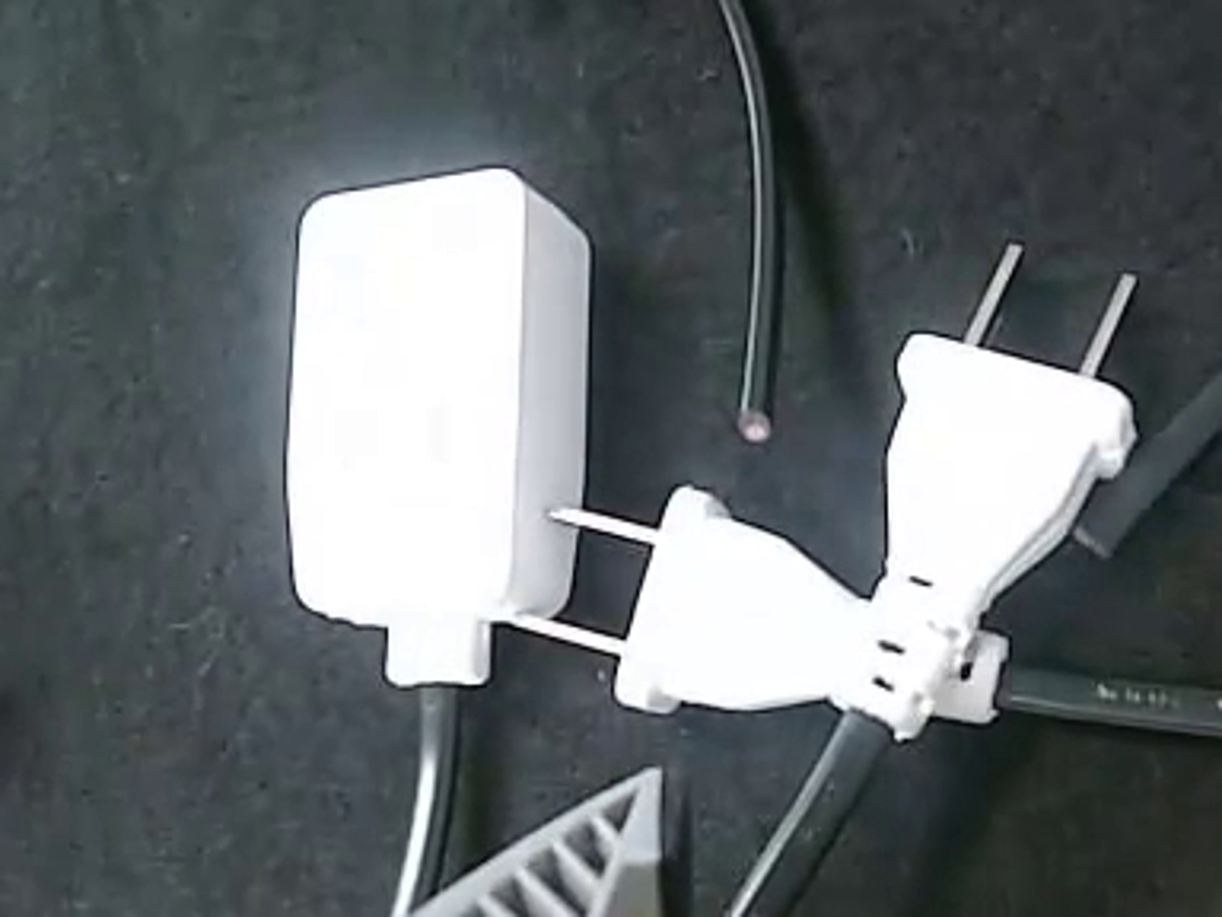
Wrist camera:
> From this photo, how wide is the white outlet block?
3.4 cm
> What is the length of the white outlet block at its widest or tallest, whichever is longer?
5.7 cm
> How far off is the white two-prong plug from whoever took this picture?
14.4 cm
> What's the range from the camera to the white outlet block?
15.9 cm
